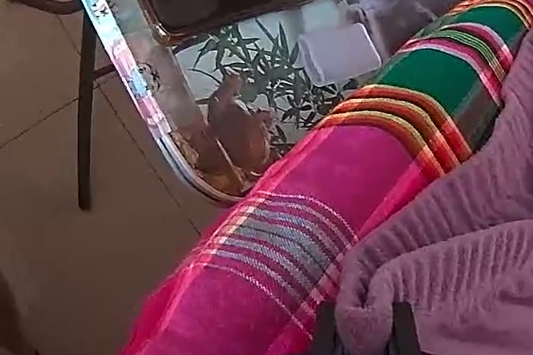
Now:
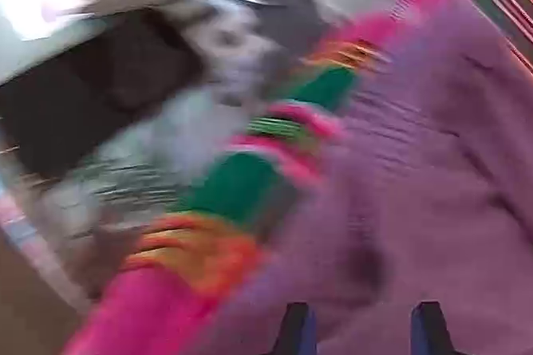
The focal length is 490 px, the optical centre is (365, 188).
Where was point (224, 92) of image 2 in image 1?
[354, 8]
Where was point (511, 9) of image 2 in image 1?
out of view
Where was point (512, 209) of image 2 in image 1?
out of view
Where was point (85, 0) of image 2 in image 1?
out of view
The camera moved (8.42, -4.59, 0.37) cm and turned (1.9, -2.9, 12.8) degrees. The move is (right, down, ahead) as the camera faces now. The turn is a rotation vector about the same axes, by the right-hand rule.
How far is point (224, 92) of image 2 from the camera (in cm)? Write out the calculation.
Match in image 1: (354, 8)
Lens distortion: too large to triangulate
Estimated depth ≈ 34.7 cm
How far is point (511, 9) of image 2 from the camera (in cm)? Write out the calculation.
Match in image 1: out of view, so can't triangulate
Estimated depth ≈ 40.1 cm
